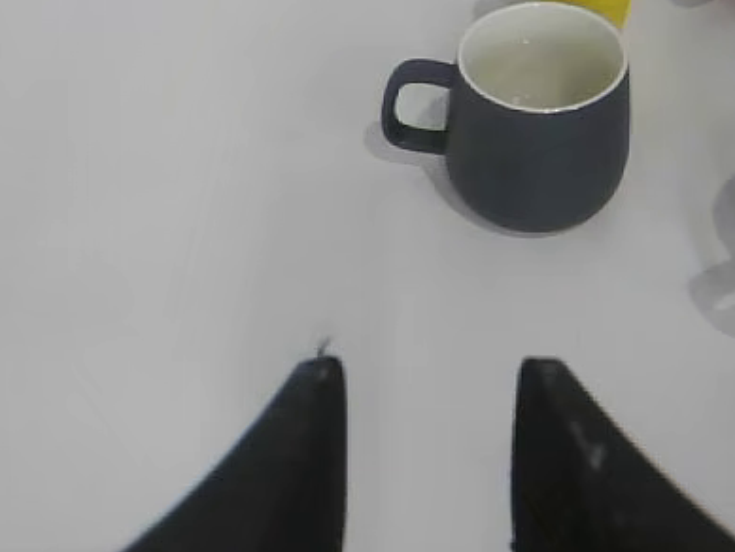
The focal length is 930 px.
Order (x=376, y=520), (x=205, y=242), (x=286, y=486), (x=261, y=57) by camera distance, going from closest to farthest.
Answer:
(x=286, y=486) → (x=376, y=520) → (x=205, y=242) → (x=261, y=57)

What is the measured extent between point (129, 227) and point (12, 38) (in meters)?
0.19

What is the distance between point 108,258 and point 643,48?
1.054ft

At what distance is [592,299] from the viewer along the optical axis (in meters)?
0.42

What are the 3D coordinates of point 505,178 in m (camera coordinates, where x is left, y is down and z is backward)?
(-0.063, -0.044, -0.420)

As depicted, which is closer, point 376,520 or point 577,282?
point 376,520

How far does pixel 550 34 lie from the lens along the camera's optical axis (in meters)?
0.44

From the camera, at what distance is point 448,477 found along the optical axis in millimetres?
378

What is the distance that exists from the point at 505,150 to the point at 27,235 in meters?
0.24

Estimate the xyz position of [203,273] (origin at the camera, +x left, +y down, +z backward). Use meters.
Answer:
(0.078, -0.002, -0.450)

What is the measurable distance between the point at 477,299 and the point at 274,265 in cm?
9.8

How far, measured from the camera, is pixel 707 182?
0.46 metres

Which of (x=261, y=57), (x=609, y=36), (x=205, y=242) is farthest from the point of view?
(x=261, y=57)

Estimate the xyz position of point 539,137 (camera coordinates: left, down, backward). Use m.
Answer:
(-0.075, -0.060, -0.396)

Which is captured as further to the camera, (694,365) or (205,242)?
(205,242)

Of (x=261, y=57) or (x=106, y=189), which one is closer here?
(x=106, y=189)

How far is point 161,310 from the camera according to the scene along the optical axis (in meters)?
0.44

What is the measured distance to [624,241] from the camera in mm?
444

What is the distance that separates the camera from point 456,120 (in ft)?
1.38

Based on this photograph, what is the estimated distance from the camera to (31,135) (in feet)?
1.70

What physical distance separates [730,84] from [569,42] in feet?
0.40

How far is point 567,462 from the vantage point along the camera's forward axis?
91 mm

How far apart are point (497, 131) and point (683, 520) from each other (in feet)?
1.09
